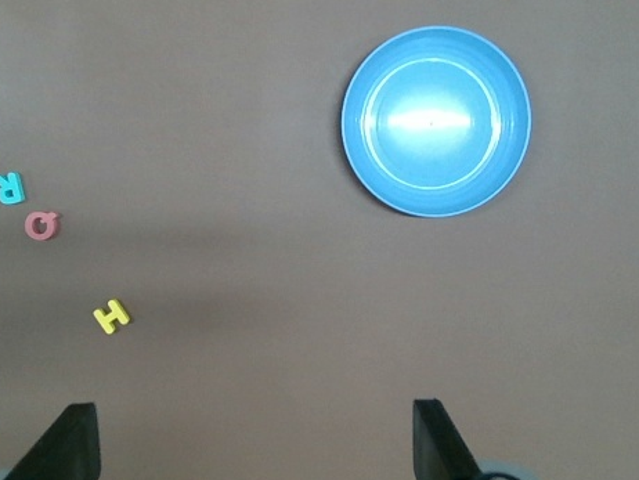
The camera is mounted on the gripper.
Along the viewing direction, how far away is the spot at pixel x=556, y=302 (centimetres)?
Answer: Roughly 61.4 centimeters from the viewpoint.
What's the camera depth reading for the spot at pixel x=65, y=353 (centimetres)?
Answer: 60.4 centimeters from the camera.
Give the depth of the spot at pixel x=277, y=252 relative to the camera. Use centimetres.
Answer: Close to 59.6 centimeters.
